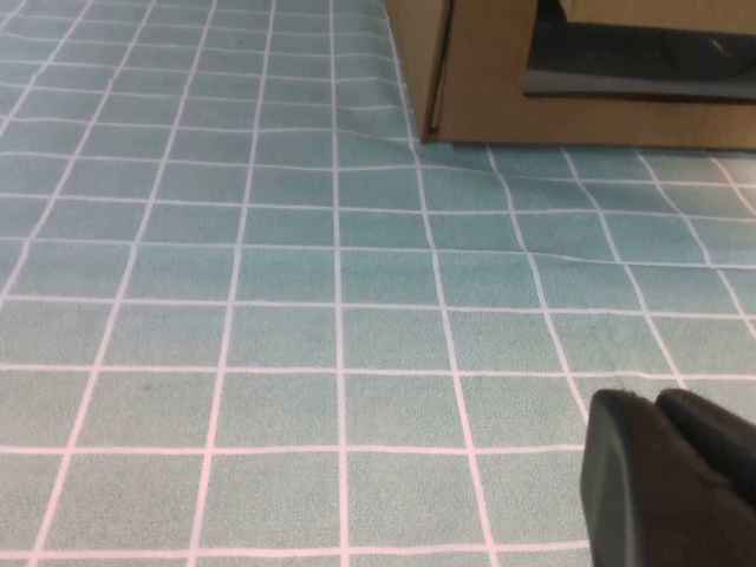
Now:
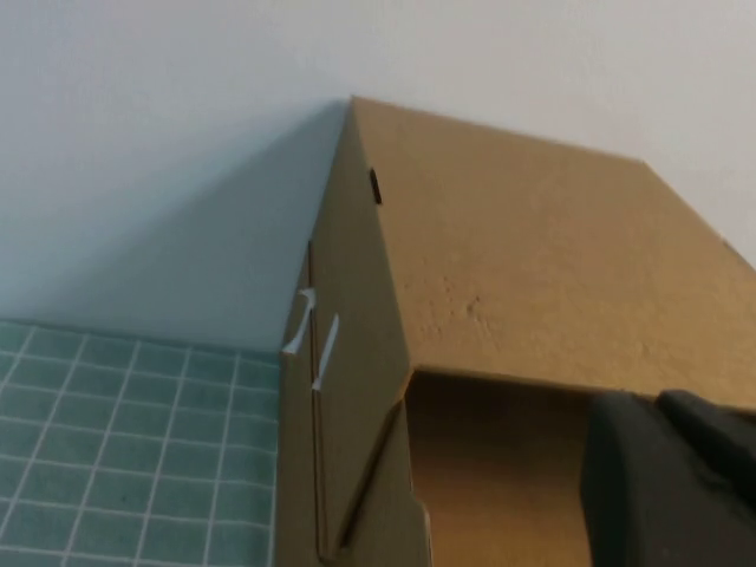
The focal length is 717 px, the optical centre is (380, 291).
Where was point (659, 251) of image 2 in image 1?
out of view
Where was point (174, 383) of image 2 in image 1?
out of view
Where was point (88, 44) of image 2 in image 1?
out of view
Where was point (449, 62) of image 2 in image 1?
out of view
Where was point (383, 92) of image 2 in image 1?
out of view
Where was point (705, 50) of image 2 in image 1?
out of view
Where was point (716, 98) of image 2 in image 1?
out of view
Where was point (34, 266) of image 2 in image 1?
out of view
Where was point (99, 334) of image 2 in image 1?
out of view
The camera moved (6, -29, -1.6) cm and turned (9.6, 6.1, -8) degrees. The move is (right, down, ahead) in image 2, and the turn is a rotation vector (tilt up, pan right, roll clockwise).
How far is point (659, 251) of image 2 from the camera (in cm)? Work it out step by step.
Match in image 1: out of view, so can't triangulate
Estimated depth ~ 47.1 cm
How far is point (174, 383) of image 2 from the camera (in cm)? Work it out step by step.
Match in image 1: out of view, so can't triangulate
Estimated depth ~ 70.4 cm
